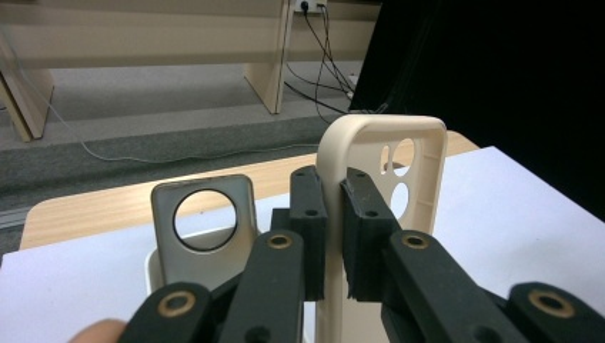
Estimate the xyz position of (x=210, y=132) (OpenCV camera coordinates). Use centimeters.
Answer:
(-49.7, -21.5, 168.1)

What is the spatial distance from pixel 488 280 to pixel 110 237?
0.461 metres

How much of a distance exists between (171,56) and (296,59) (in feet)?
2.161

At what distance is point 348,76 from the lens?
6.755 feet

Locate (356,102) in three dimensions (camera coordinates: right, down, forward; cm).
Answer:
(29.7, -38.3, 170.8)

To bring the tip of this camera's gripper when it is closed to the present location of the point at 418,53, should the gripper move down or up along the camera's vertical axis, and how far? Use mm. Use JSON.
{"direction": "up", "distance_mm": 535}

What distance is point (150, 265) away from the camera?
0.237m

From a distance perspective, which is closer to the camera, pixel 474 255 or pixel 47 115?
pixel 474 255

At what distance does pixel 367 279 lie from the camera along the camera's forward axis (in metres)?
0.081

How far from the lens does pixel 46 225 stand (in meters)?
0.378

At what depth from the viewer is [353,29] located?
173.7cm

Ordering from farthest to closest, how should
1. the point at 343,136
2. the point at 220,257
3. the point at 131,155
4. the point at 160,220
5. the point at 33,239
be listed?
1. the point at 131,155
2. the point at 33,239
3. the point at 220,257
4. the point at 160,220
5. the point at 343,136

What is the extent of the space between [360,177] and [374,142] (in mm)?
54

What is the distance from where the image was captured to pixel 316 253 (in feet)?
0.264

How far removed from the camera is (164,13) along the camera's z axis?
4.521ft

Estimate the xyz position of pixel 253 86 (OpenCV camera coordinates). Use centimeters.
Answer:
(-33.6, -58.6, 213.0)

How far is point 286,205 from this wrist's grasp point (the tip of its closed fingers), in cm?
32.4

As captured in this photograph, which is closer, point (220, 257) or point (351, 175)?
point (351, 175)

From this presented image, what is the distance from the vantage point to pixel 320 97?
215.7 centimetres

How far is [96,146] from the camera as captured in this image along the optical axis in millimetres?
1460

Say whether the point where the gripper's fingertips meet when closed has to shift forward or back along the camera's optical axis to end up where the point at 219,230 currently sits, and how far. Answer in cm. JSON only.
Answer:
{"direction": "forward", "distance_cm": 15.4}

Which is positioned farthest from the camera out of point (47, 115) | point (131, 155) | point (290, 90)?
point (290, 90)

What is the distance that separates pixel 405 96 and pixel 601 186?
2.677ft

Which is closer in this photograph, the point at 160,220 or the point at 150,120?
the point at 160,220

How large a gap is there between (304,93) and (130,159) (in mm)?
1214

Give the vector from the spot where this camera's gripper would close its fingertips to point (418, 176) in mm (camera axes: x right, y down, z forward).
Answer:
(62, -5, 77)

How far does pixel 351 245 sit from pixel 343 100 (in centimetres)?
217.5
